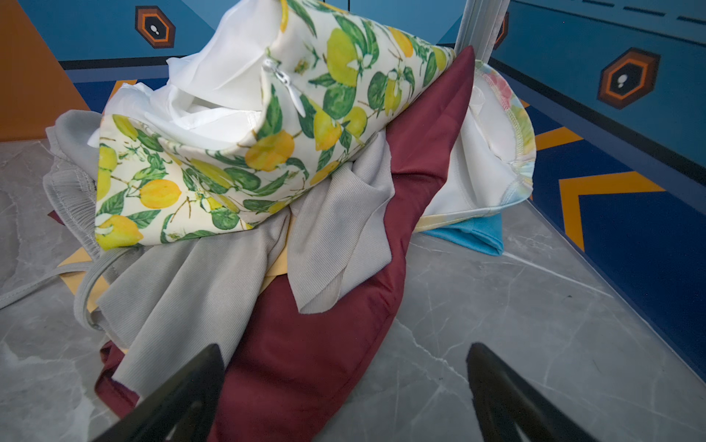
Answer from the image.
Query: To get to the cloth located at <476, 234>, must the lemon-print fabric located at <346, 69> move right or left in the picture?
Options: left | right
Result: right
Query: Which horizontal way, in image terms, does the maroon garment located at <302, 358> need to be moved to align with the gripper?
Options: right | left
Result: right
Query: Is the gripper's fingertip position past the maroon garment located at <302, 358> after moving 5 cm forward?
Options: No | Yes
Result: Yes
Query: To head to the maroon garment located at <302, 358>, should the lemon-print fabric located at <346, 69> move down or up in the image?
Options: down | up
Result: down
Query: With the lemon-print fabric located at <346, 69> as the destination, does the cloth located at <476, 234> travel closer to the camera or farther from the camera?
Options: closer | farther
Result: closer
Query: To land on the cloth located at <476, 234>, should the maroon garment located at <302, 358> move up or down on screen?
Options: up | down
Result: up
